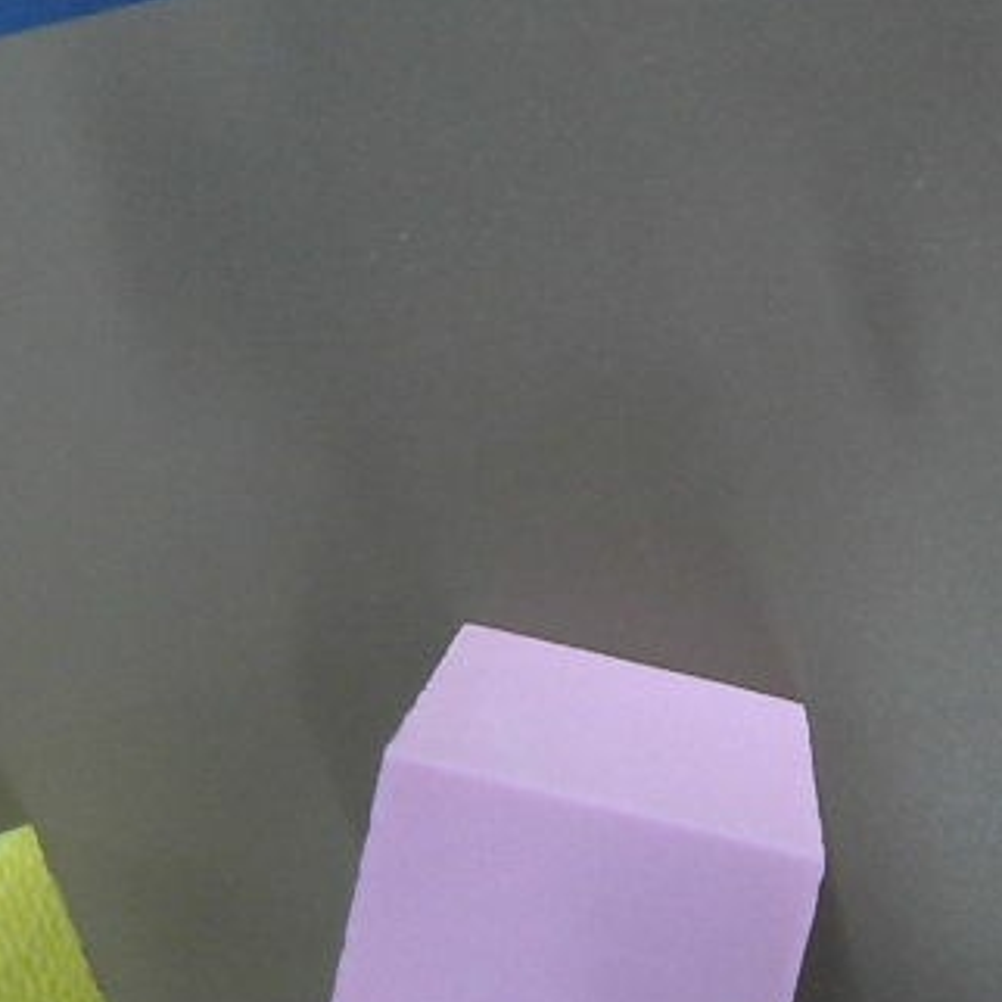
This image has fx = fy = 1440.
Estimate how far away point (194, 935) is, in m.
0.265
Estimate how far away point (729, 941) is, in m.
0.187
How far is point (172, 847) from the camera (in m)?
0.264
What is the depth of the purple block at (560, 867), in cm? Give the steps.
Real size ~ 5.9 cm
Endpoints: (372, 827), (810, 921)
Size in the image = sqrt((810 - 372)**2 + (921 - 827)**2) = 448 px
Depth = focal length * real size / size in the image = 1440 * 5.9 / 448 = 19.0 cm
